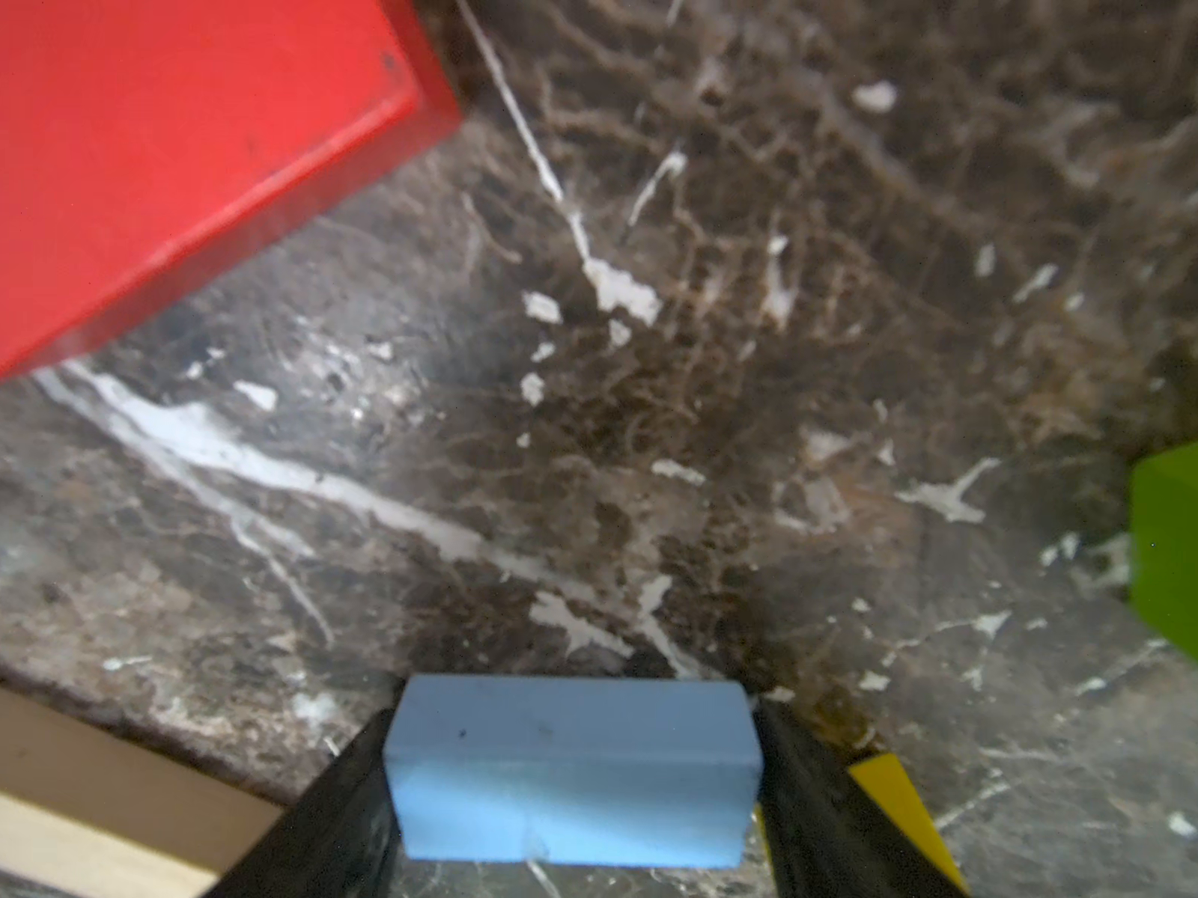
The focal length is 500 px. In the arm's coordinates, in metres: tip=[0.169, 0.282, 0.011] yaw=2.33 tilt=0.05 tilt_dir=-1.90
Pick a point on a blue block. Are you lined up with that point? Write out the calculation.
Blue block: at (531, 768)
Spot straight below the gripper: (583, 732)
Offset right in the image ≈ -0.008 m
Offset up in the image ≈ 0.008 m (as if seen from straight overhead; perspective puts the point's pixel below the landing spot)
Image right, in the arm's axes = (cos(yaw), sin(yaw)) = (cos(2.33), sin(2.33)) = (-0.688, 0.725)
Image up, in the arm's axes = (-sin(yaw), cos(yaw)) = (-0.725, -0.688)
Move = offset right * image right + offset up * image up = -0.008 * (-0.688, 0.725) + 0.008 * (-0.725, -0.688) = (0.000, -0.011) m
Target = tip + move = (0.169, 0.282) + (0.000, -0.011) = (0.169, 0.271) m
Distance to move = sqrt(0.000^2 + (-0.011)^2) = 0.011 m
Lined up (within 0.02 m)? 0.011 < 0.02, so yes
